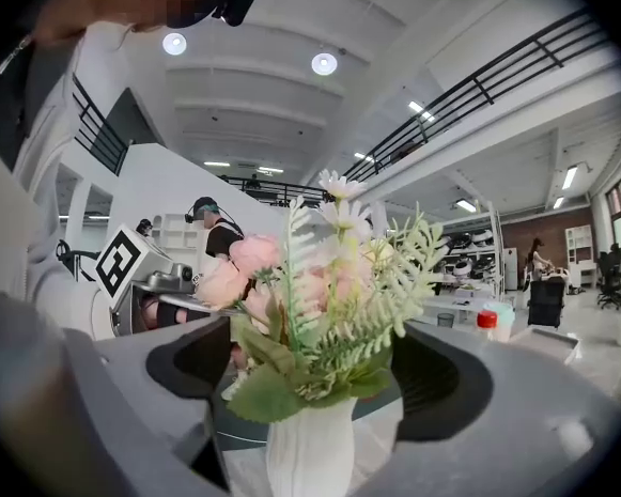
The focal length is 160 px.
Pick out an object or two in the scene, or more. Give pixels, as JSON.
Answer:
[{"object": "vase", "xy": [311, 459]}]

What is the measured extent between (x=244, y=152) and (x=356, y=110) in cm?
524.3

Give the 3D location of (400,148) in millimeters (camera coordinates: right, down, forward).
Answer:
(1910, -2103, 2820)

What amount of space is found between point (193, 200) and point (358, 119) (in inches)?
191.24

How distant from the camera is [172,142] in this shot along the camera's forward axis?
4.970m

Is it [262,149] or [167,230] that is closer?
[167,230]

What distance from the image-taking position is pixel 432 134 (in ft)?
6.884

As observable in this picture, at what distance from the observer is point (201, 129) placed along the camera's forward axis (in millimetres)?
4779

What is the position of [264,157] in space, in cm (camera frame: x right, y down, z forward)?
(-222.9, -442.4, 703.3)

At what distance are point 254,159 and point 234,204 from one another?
5396 mm

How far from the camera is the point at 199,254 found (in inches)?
105.90

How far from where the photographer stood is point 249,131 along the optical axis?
17.709 feet

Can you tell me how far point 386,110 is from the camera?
411.3cm

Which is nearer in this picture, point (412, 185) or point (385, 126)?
point (412, 185)

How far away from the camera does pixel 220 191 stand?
302.3cm

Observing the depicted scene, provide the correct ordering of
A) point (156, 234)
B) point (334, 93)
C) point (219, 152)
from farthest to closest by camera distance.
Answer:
point (219, 152)
point (334, 93)
point (156, 234)

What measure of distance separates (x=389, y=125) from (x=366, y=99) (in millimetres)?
1875

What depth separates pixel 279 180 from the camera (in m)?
8.771
